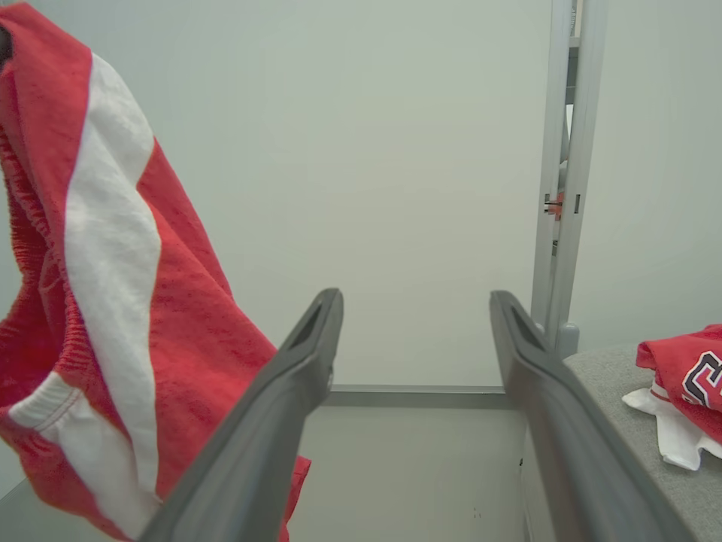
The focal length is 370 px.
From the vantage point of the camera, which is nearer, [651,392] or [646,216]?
[651,392]

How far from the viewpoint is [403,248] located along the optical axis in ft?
2.310

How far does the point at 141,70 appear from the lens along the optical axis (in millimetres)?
679

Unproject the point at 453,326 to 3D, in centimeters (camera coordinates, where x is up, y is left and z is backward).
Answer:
(-11.4, -19.2, -73.9)

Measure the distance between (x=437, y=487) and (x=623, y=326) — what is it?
1.534ft

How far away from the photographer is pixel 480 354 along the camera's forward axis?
0.750 metres

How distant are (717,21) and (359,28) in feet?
1.820

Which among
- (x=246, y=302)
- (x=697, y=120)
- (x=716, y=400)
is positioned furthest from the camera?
(x=246, y=302)

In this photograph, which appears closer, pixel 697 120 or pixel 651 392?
pixel 651 392

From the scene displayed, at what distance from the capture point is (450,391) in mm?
793

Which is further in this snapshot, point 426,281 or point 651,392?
point 426,281

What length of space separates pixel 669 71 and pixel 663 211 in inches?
8.94

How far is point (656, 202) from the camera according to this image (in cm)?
57.9

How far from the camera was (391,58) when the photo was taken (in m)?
0.597

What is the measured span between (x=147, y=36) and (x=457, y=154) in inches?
22.54

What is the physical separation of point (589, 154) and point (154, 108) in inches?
30.47

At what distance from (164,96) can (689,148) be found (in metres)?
0.913

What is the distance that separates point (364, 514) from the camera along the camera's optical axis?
2.025 feet

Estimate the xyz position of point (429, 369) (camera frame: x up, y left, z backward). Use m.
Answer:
(-0.215, -0.149, -0.787)

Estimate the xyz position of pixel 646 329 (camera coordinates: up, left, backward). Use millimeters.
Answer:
(-115, -556, -652)

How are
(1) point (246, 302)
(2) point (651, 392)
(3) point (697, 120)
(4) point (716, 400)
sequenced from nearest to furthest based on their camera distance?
(4) point (716, 400) < (2) point (651, 392) < (3) point (697, 120) < (1) point (246, 302)

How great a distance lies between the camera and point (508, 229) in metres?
0.653

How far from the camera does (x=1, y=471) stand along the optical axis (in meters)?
0.637
